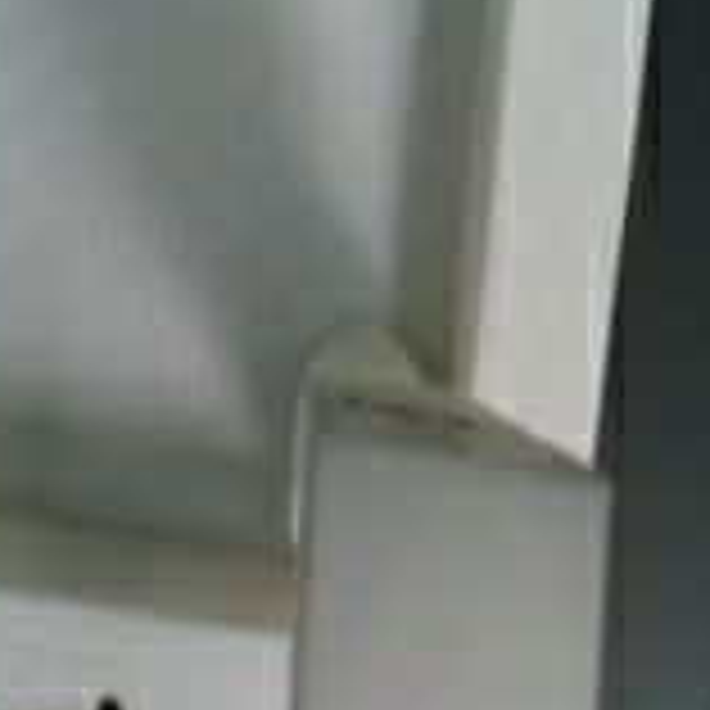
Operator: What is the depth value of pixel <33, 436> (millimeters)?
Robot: The depth is 167 mm.
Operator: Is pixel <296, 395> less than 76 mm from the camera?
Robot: no
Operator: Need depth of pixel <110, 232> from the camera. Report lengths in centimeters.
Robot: The camera is 16.3 cm from pixel <110, 232>.
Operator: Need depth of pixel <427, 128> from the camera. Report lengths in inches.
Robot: 6.4 in from the camera.
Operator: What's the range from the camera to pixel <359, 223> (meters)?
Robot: It's roughly 0.165 m from the lens.
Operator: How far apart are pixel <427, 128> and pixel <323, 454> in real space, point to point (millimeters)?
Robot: It's about 102 mm.
